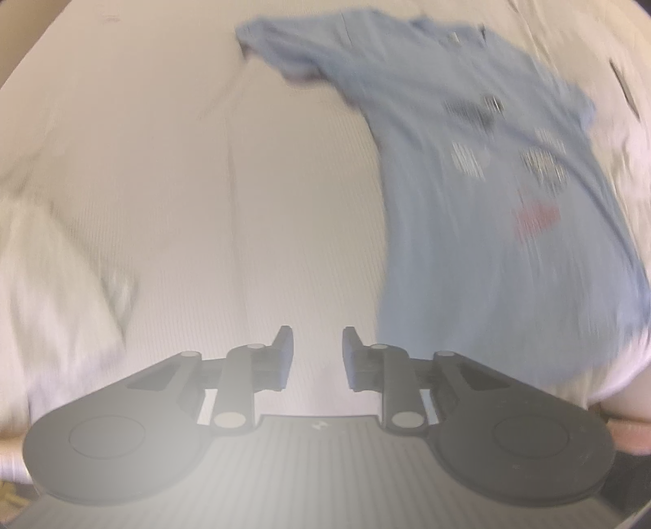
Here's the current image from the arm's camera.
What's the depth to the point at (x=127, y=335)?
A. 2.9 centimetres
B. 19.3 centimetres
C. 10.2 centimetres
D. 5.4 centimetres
B
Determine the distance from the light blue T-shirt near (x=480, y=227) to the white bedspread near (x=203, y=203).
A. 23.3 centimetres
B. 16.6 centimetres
A
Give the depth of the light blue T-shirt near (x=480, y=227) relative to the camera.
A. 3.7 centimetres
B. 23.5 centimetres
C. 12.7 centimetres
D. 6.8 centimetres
B
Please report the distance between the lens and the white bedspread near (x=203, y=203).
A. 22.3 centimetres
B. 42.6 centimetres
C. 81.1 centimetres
A
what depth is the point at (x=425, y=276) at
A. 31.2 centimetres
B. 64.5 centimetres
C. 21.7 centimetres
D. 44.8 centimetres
C
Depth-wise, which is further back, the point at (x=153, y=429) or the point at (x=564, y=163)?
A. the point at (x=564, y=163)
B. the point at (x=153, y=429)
A
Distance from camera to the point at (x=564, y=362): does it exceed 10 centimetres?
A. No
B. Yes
B
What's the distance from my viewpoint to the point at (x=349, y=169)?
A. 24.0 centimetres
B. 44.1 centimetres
A
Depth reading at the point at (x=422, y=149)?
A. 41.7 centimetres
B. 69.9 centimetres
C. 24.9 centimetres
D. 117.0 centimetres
C
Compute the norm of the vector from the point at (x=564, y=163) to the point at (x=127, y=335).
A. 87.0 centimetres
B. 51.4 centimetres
B
